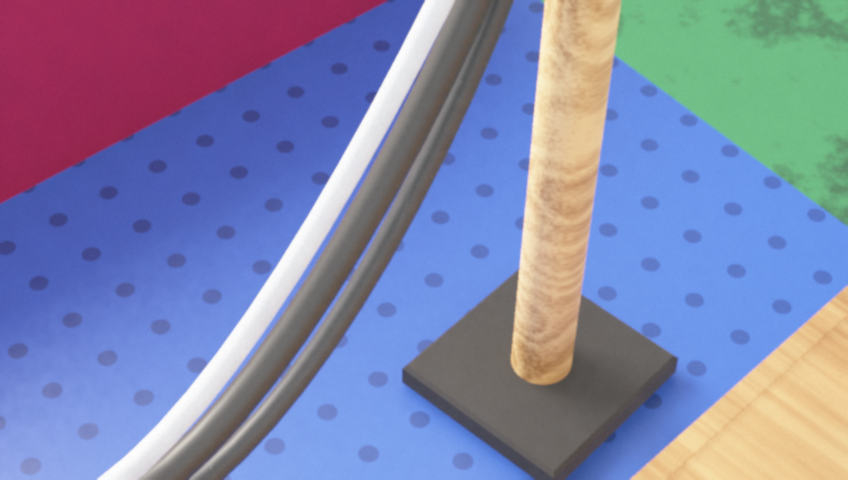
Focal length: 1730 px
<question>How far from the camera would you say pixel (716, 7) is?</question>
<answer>About 226 cm from the camera.</answer>
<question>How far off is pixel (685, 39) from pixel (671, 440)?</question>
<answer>The distance is about 144 cm.</answer>
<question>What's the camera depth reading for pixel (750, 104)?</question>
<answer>214 cm, roughly.</answer>
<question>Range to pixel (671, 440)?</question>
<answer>Approximately 84 cm.</answer>
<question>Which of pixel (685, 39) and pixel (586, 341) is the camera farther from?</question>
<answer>That would be pixel (685, 39).</answer>
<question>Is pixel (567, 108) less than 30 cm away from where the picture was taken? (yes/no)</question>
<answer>no</answer>
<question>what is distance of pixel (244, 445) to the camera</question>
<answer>Pixel (244, 445) sits about 65 cm away.</answer>
